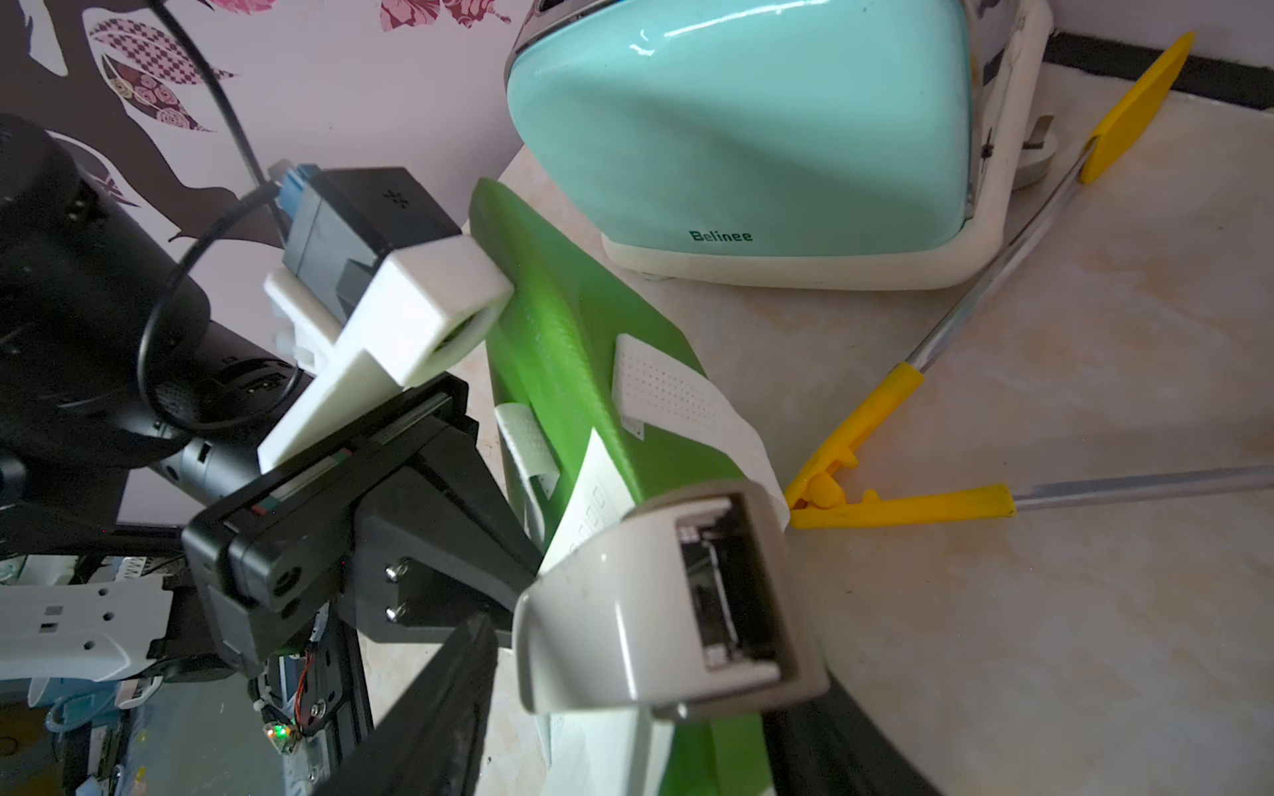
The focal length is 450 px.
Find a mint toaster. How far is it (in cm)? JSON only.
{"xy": [785, 144], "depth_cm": 21.2}
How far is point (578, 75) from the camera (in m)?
0.230
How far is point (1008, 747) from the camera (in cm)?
20.3
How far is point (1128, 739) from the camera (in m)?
0.187
